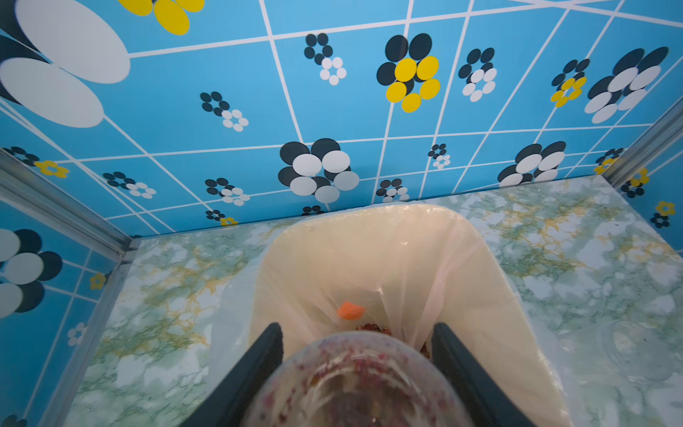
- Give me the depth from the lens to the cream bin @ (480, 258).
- 8.4 in.
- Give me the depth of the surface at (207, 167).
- 17.4 in.
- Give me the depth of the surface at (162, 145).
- 15.7 in.
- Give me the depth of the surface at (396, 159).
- 19.6 in.
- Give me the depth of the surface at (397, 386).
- 2.8 in.
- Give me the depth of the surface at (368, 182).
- 21.2 in.
